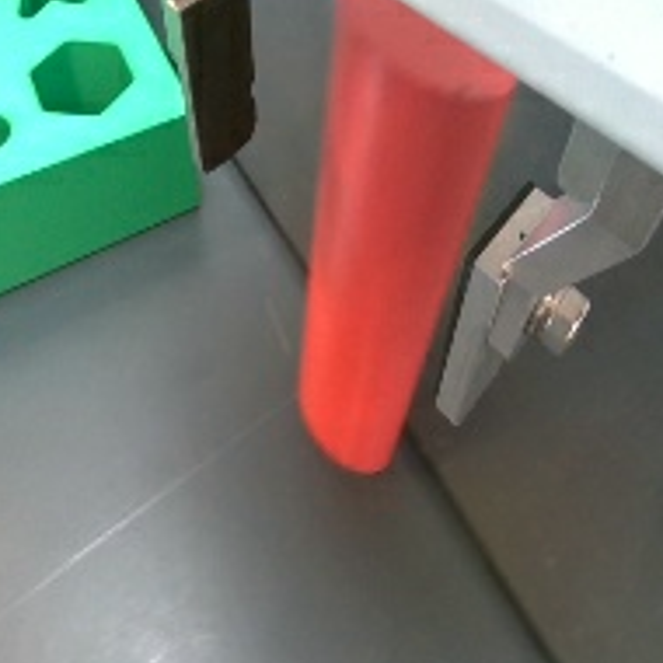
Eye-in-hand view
Would the surface at column 479, row 647 be more than 16 cm from the camera in this shot?
yes

Quick check: how far is the surface at column 472, row 357 from the surface at column 36, row 305 (cm)? Digits only.
22.9

What's the depth of the surface at column 22, row 594 in this frame (cm)? Digits only.
20.7

Camera distance of the surface at column 36, row 305 (cm)? Digits only.
26.9

please estimate depth for the surface at column 472, row 357
Use cm. Digits only.
13.6

